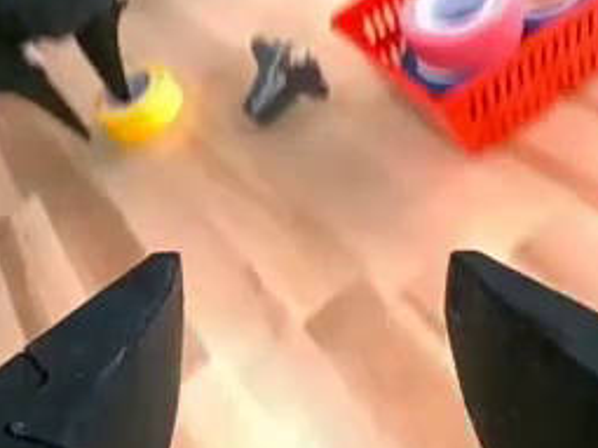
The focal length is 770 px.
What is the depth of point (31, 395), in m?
0.07
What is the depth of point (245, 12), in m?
0.60
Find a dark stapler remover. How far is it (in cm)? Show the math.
Position in the image: (287, 80)
Endpoints: (252, 79), (326, 88)
Size in the image = sqrt((326 - 252)^2 + (88 - 79)^2) = 75 px
Actual size ≈ 4.8 cm
Depth = focal length * actual size / size in the image = 770 * 4.8 / 75 = 49.3 cm
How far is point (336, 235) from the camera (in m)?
0.40
